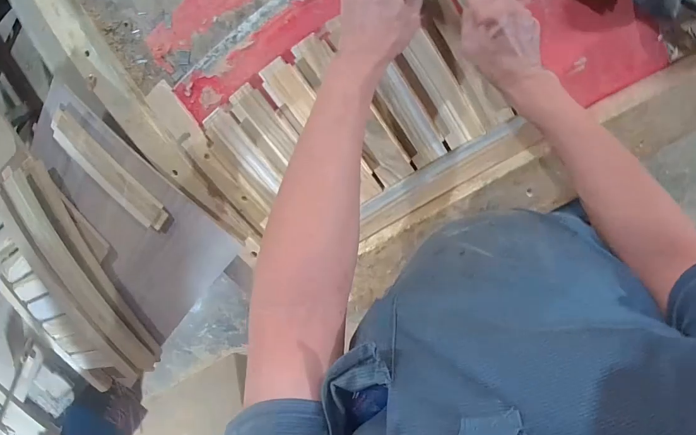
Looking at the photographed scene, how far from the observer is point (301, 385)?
258 millimetres

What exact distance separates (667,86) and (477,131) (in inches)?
11.30

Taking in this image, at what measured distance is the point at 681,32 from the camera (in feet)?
1.19

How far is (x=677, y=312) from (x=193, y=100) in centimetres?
59.3

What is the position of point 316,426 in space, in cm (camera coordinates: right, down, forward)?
(-2.7, 13.9, 23.6)

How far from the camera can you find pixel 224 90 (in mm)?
480

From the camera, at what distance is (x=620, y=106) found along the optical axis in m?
0.41

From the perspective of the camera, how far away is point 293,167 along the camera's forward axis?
33.9cm

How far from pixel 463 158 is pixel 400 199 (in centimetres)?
10.1

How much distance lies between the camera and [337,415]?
0.25 meters

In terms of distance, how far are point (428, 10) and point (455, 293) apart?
32.8cm

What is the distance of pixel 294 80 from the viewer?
1.512 feet

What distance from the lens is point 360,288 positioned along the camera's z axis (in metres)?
0.58

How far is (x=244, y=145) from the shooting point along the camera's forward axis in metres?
0.51

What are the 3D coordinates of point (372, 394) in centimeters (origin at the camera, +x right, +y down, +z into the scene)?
(1.3, 12.3, 25.1)

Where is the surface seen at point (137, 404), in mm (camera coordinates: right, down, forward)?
(-665, 528, 945)

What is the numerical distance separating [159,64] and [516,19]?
45.0cm

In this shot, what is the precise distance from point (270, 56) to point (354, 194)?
9.41 inches
